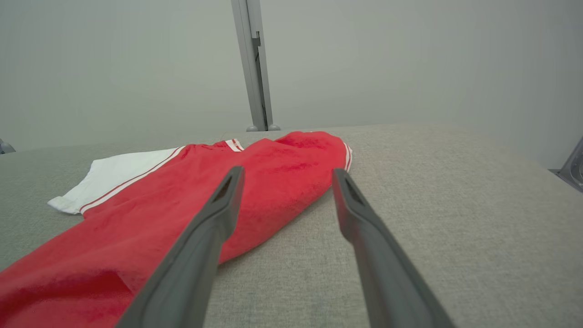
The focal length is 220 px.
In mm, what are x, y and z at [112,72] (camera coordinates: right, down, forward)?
(-510, -255, 625)

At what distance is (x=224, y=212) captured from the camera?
8.0cm

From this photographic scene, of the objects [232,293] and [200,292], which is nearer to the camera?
[200,292]

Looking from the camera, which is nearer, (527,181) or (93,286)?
(93,286)

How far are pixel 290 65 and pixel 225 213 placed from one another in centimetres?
59.8

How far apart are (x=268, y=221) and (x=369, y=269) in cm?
13.8

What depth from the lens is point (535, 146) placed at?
0.672 m

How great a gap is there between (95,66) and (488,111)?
3.733 feet

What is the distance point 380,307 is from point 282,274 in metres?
0.130

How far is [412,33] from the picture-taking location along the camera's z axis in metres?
0.546

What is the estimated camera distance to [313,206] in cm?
23.1

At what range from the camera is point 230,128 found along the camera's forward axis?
707mm

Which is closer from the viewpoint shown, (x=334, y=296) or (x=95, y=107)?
(x=334, y=296)

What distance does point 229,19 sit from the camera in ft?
1.807

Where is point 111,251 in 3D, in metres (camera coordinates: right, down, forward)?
(-0.139, 0.071, 0.170)

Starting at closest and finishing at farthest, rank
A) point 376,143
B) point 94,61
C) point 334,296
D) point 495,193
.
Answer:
point 334,296 → point 495,193 → point 376,143 → point 94,61

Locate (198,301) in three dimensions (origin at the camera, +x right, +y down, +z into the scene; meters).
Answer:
(-0.025, 0.038, 0.060)

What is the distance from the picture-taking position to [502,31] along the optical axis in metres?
0.522

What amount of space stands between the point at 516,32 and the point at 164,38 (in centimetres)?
89.2

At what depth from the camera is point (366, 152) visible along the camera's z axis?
31.3 cm

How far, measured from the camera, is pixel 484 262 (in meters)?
0.173

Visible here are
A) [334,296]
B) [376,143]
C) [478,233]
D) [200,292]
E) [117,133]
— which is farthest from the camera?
[117,133]

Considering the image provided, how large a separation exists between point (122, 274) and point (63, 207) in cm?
19.2
